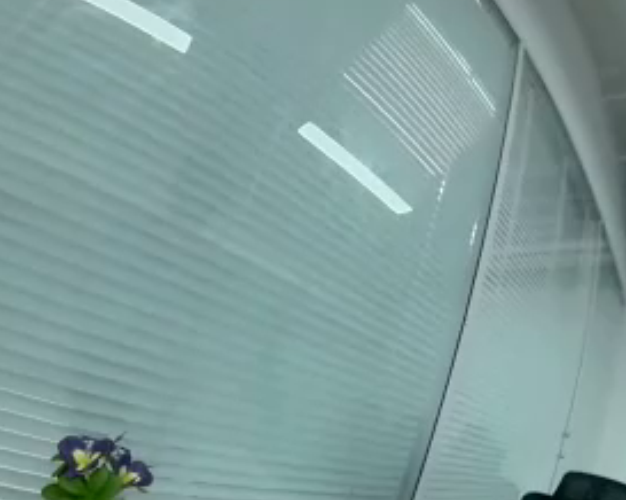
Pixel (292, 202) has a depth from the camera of 54 cm.
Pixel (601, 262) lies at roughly 155 cm from the camera.
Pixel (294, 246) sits 53 cm from the camera.
